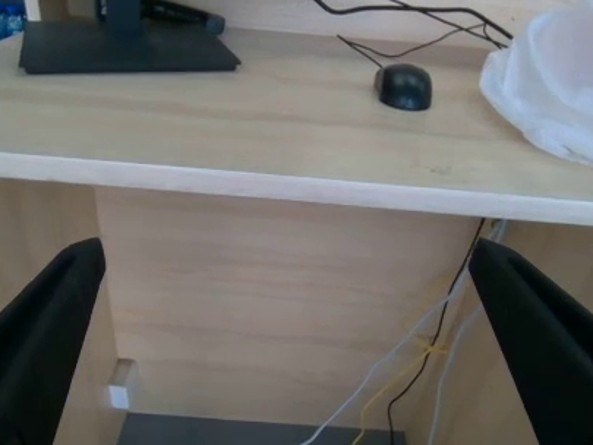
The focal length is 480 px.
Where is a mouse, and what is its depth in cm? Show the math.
Location: (403, 88)
Endpoints: (375, 87), (431, 87)
Size in pixels = 431 - 375 = 56 px
Actual size ≈ 5.2 cm
Distance from the camera = focal length × actual size / size in pixels = 480 × 5.2 / 56 = 44.6 cm
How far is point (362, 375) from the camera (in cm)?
109.4
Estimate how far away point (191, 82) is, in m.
0.475
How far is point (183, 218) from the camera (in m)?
0.861
